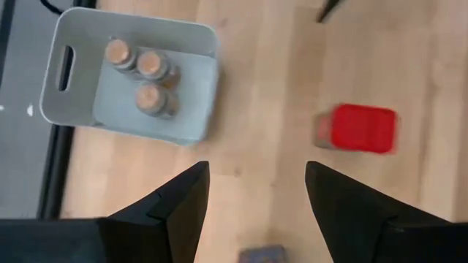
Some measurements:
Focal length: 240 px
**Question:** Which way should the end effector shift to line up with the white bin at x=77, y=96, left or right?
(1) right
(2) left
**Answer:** 2

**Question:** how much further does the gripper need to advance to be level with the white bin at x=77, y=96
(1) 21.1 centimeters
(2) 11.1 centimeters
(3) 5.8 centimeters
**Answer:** 1

